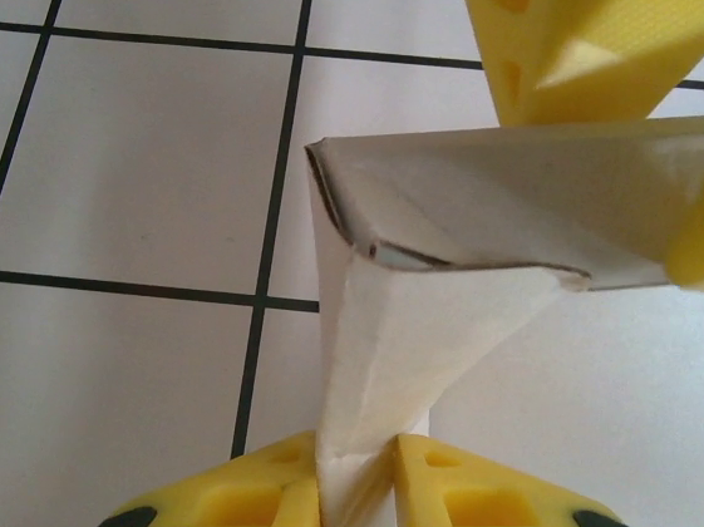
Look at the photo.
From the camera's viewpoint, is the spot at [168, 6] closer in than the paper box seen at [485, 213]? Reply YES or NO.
NO

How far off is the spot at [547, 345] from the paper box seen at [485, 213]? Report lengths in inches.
4.6in

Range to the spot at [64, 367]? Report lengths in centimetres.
15.9cm

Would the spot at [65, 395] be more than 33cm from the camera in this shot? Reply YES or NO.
NO

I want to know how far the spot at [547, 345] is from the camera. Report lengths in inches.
6.3in

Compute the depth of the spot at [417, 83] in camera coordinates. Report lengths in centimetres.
18.9cm

